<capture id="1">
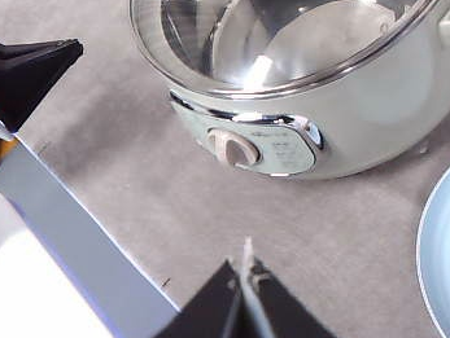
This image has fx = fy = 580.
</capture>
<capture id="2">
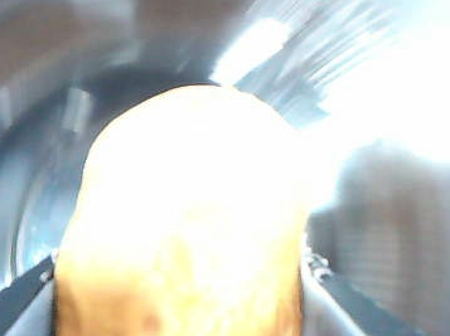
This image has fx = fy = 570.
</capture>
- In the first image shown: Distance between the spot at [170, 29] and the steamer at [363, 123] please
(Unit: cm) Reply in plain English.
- Measured point to point, the spot at [170, 29] and the steamer at [363, 123] are 17.3 centimetres apart.
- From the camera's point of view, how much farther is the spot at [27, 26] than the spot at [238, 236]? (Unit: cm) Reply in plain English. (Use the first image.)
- The distance from the camera to the spot at [27, 26] exceeds that to the spot at [238, 236] by 24.3 centimetres.
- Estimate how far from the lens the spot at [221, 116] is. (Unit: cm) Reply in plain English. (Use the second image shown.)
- The z-distance from the camera to the spot at [221, 116] is 11.7 centimetres.
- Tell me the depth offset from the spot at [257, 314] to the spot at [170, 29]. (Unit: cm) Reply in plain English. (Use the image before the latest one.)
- Subtracting the depth of the spot at [257, 314] from that of the spot at [170, 29] gives 35.6 centimetres.
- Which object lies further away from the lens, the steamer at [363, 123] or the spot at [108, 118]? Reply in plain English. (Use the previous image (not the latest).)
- Of the steamer at [363, 123] and the spot at [108, 118], the one sitting further away is the spot at [108, 118].
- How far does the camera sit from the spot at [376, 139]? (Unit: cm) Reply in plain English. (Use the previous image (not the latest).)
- Seen from the camera, the spot at [376, 139] lies at a depth of 39.9 centimetres.
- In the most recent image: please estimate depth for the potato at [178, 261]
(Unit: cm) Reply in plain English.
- The camera is separated from the potato at [178, 261] by 10.4 centimetres.
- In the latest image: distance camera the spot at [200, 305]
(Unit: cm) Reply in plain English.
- Measured from the camera, the spot at [200, 305] is 10.3 centimetres away.
